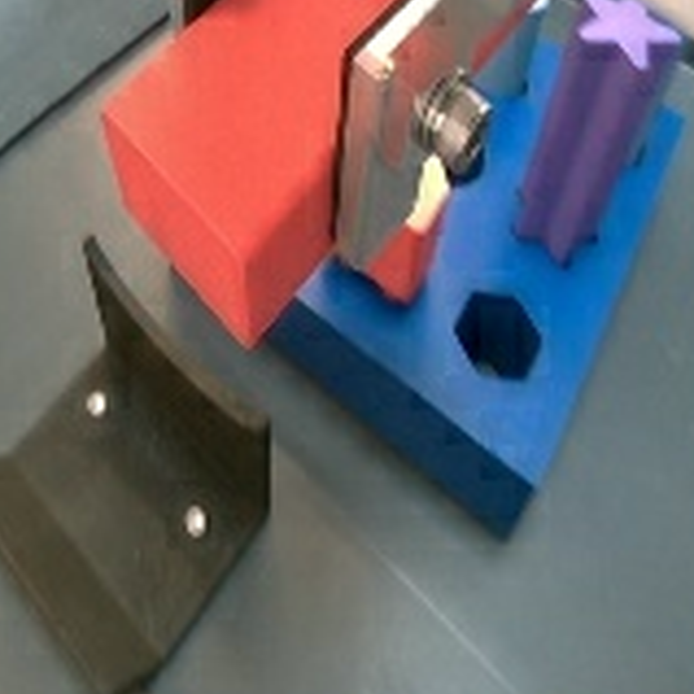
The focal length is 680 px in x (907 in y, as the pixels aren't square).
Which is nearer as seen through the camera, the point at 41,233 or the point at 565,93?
the point at 565,93

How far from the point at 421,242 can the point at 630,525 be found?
0.532ft

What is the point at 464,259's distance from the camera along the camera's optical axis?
1.228ft

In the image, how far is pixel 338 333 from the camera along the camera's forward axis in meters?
0.351

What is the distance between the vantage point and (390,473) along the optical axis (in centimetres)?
37.3

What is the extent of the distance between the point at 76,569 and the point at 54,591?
0.87 inches

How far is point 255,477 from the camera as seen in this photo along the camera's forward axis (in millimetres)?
326

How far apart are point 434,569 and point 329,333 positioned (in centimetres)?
10.2

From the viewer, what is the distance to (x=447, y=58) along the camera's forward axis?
0.109m

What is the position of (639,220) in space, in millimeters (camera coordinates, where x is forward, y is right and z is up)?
(398, 162, 54)

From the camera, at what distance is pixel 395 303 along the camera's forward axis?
357 mm

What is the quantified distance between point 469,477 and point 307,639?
9.8 cm

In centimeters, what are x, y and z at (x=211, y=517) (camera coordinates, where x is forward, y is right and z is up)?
(34.4, -6.9, -6.4)

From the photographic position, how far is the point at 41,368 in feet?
1.232

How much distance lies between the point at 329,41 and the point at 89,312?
1.009ft

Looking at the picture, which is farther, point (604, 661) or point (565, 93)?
point (604, 661)

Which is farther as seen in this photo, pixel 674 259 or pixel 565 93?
pixel 674 259

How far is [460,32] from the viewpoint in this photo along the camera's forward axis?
0.107 meters

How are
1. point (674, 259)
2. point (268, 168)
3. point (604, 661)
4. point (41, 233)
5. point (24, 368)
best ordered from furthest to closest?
point (674, 259), point (41, 233), point (24, 368), point (604, 661), point (268, 168)

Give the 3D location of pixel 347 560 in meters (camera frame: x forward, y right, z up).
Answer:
(0.351, -0.001, -0.080)

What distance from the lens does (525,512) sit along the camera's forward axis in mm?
372

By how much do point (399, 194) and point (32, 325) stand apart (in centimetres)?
32.7

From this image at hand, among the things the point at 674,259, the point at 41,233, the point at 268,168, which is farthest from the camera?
the point at 674,259
